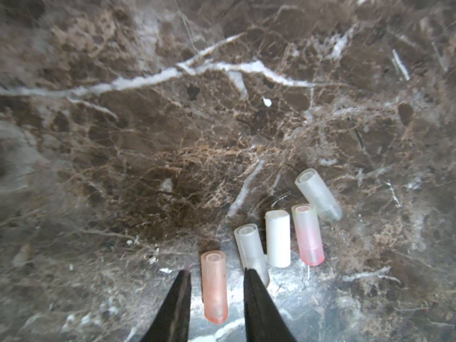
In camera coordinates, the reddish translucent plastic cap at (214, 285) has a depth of 11cm.
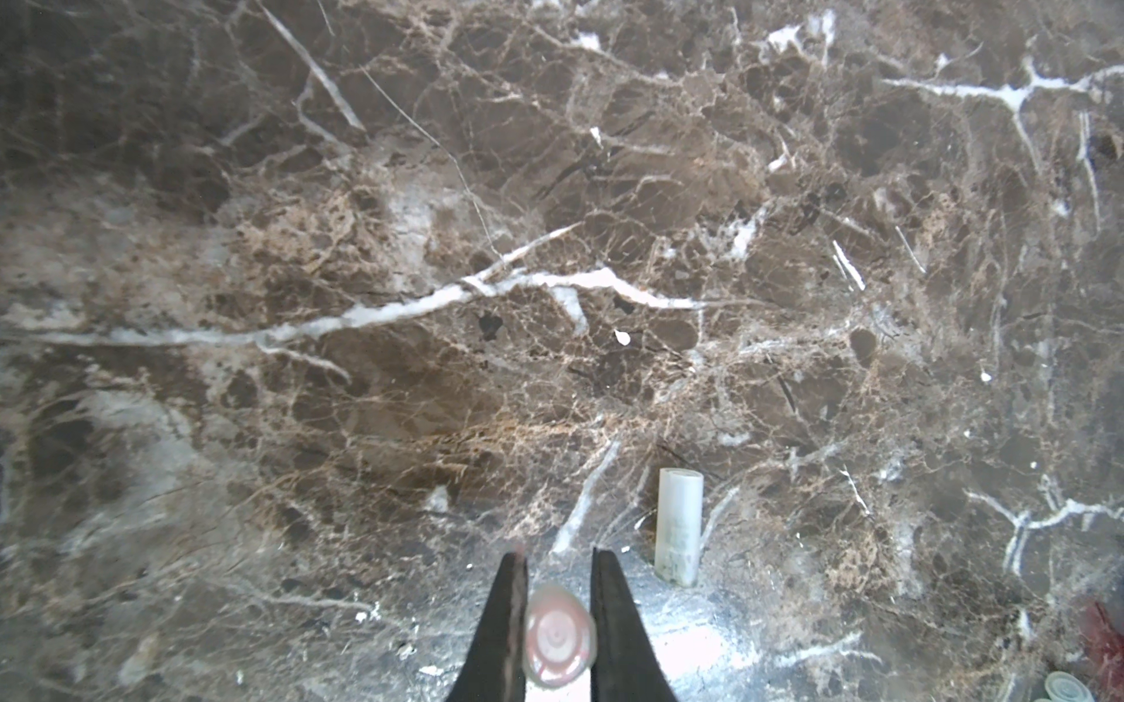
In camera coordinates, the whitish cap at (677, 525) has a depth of 14cm.
